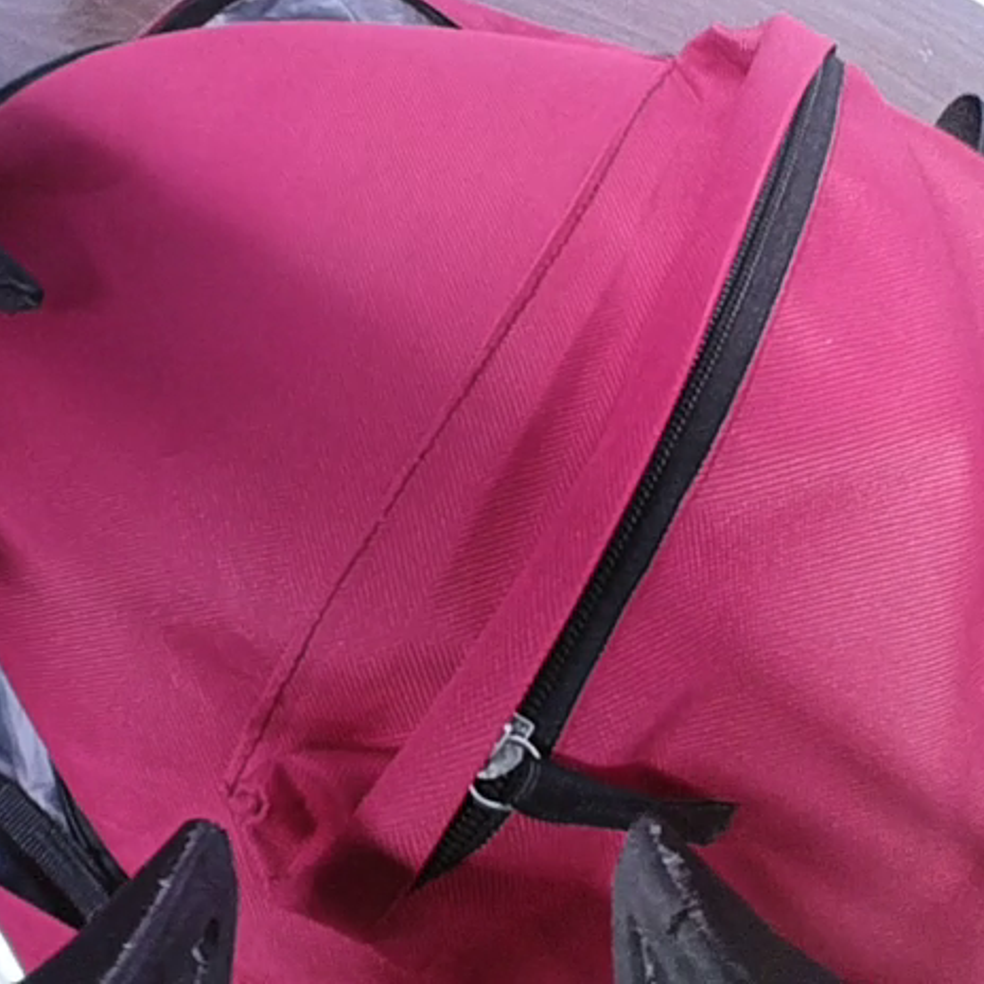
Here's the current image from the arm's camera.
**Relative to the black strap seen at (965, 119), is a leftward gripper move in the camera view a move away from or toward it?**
away from

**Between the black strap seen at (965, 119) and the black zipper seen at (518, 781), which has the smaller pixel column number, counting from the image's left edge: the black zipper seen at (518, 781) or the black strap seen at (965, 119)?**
the black zipper

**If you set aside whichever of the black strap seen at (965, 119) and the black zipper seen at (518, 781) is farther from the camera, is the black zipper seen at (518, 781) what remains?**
yes

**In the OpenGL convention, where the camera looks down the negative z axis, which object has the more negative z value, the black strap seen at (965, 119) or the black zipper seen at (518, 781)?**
the black strap

